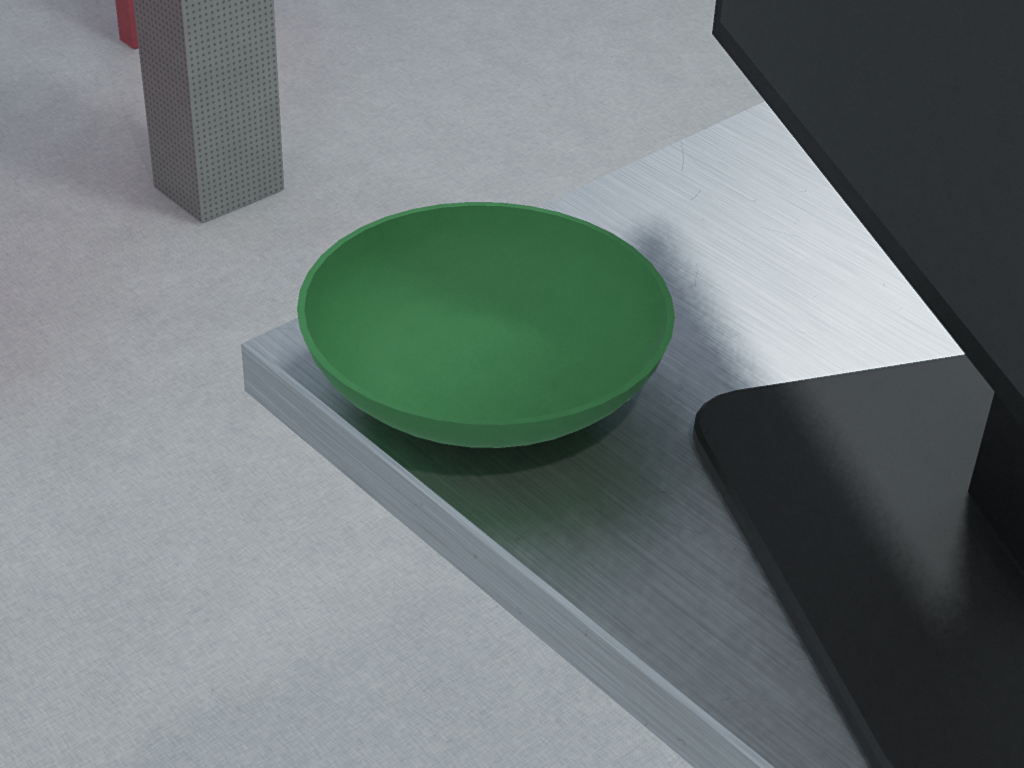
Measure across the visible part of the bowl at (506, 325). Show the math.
Real span ≈ 15.1 cm
Edge pixels: (299, 325), (673, 325)
Span in pixels = 673 − 299 = 374 px
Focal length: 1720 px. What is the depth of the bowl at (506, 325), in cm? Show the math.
Depth = focal length × real span / span in pixels = 1720 × 15.1 / 374 = 69.4 cm
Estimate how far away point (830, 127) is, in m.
0.719
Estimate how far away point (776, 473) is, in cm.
67.6
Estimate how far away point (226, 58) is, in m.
2.070
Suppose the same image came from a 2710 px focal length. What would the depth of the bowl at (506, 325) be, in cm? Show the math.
Depth = focal length × real span / span in pixels = 2710 × 15.1 / 374 = 109.4 cm
